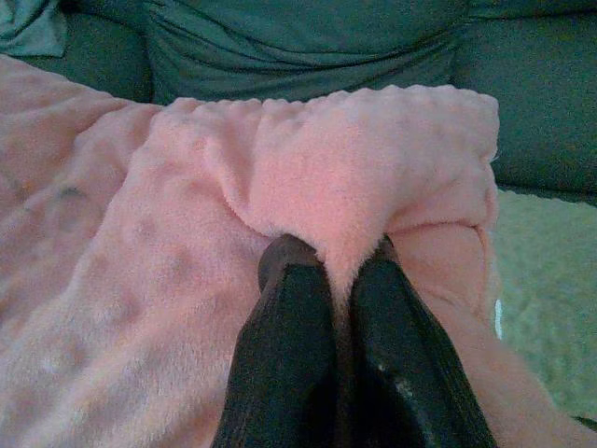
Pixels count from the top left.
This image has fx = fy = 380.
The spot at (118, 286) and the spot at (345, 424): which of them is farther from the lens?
the spot at (118, 286)

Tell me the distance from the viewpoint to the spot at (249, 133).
146mm

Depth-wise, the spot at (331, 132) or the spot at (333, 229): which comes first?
the spot at (333, 229)

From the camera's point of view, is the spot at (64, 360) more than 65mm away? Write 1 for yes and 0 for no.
1

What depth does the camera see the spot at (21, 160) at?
147mm

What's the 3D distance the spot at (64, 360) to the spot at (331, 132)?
91mm

